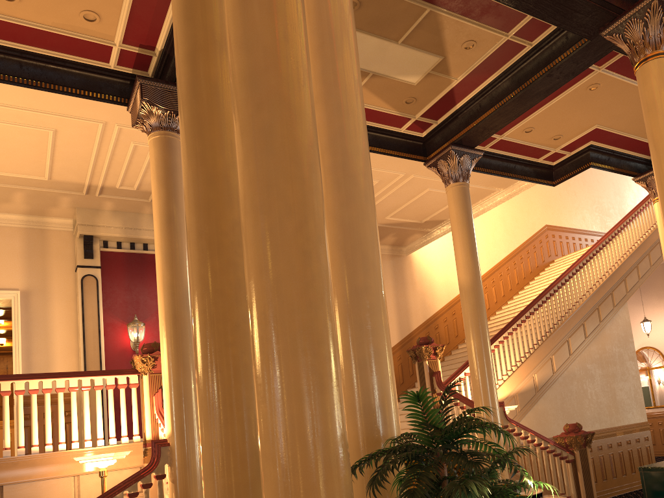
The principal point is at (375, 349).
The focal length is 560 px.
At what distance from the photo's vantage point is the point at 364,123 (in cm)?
356

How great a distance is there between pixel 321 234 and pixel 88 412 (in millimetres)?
5372

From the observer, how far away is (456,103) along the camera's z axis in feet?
25.5

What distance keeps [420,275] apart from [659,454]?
9.45 metres

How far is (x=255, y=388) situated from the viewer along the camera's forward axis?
2186 mm

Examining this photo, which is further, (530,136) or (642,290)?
(642,290)

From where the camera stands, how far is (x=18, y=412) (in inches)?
242

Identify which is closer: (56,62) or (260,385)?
(260,385)

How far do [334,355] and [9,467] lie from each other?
17.8ft

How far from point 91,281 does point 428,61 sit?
22.5ft

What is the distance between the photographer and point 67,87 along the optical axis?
20.0 feet

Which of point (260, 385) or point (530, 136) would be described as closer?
point (260, 385)

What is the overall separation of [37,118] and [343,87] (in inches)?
223

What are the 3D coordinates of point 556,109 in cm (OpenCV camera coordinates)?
(259, -352, 828)

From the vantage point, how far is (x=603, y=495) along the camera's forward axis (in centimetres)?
1101

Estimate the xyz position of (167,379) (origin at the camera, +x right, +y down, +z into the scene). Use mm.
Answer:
(-2140, 310, 5789)

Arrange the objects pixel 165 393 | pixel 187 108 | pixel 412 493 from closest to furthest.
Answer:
pixel 412 493 → pixel 187 108 → pixel 165 393

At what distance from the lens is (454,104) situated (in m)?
7.79

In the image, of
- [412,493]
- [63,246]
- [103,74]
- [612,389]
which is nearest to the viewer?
[412,493]

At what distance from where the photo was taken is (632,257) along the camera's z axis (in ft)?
42.2

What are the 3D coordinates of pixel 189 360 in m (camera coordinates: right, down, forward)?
(-1.94, 0.12, 5.87)

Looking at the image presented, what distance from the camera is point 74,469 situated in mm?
6301

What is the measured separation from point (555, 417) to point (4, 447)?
8732mm
